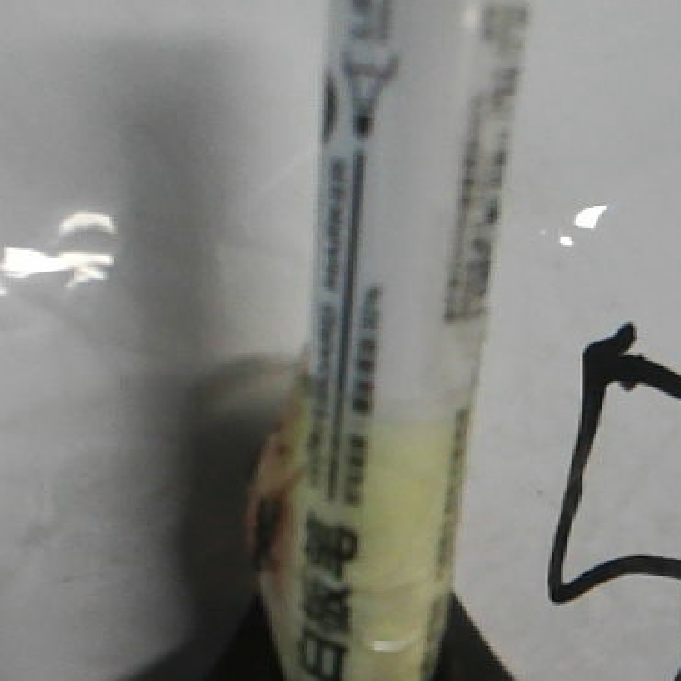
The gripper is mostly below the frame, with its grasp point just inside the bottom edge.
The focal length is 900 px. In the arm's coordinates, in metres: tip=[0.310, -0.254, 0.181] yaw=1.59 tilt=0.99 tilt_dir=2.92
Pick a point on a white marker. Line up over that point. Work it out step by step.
White marker: at (363, 462)
Going straight down, the gripper lands at: (351, 656)
Gap right in the image: about -0.018 m
Gap up in the image: about 0.000 m
Image right, in the arm's axes = (cos(yaw), sin(yaw)) = (cos(1.59), sin(1.59)) = (-0.019, 1.000)
Image up, in the arm's axes = (-sin(yaw), cos(yaw)) = (-1.000, -0.019)
Move = gap right * image right + gap up * image up = -0.018 * (-0.019, 1.000) + 0.000 * (-1.000, -0.019) = (0.000, -0.018) m
Goal = tip + move = (0.310, -0.254) + (0.000, -0.018) = (0.310, -0.272) m
Length of the move = sqrt(0.000^2 + (-0.018)^2) = 0.018 m
Lined up before the move (within 0.02 m)? 0.018 < 0.02, so yes
